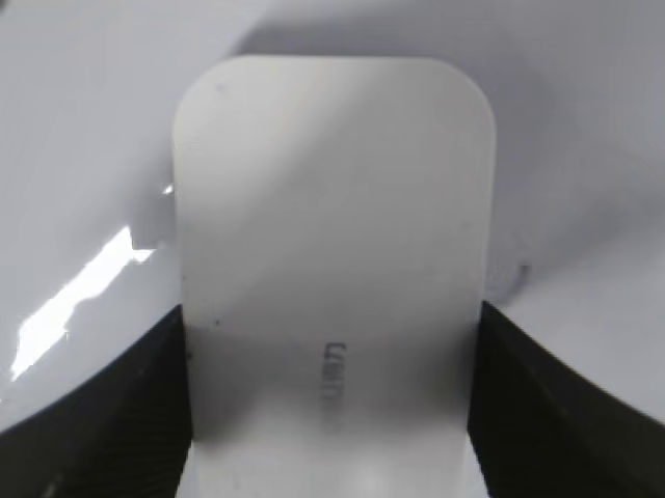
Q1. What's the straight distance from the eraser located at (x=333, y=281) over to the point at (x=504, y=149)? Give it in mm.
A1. About 63 millimetres.

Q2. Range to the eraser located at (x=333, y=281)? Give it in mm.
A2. About 104 millimetres.

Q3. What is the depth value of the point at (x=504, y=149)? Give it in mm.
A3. About 135 millimetres.

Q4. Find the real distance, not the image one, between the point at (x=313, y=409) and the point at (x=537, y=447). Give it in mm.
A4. About 48 millimetres.

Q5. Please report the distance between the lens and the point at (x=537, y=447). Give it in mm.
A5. About 78 millimetres.

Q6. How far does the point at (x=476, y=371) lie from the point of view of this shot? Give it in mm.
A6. About 105 millimetres.

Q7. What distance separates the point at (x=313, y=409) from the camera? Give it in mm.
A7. About 110 millimetres.

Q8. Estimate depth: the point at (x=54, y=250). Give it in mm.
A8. About 145 millimetres.

